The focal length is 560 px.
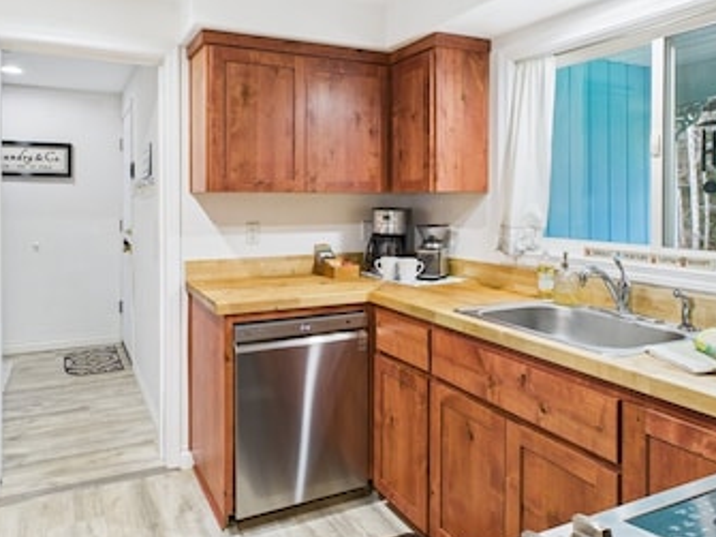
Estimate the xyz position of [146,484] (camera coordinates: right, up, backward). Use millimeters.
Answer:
(-1023, -1019, -2625)

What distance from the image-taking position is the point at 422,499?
228 cm

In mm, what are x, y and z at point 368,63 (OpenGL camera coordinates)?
(39, 1084, -2878)

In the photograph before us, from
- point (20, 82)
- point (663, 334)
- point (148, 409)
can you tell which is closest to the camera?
point (663, 334)

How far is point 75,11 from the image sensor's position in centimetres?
238

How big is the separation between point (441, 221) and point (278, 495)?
5.34 feet

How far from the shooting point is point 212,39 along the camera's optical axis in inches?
95.6

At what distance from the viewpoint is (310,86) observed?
2.71m

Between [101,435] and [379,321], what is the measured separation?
71.4 inches

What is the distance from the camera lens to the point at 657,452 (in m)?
1.49

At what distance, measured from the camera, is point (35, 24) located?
7.51ft

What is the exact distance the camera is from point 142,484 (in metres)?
2.62

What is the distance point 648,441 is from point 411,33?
199 centimetres

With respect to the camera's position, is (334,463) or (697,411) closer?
(697,411)

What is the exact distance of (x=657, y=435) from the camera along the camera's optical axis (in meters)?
1.48

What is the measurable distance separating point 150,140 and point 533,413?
96.4 inches

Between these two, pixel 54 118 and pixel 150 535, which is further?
pixel 54 118

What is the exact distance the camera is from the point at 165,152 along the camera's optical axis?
2664 mm

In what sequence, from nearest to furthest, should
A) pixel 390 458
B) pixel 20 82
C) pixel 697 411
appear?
pixel 697 411 < pixel 390 458 < pixel 20 82

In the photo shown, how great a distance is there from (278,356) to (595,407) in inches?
46.2

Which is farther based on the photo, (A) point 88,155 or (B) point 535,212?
(A) point 88,155

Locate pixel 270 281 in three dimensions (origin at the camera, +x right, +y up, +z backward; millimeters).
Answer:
(-463, -56, -2807)

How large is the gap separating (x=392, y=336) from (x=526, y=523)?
83 cm
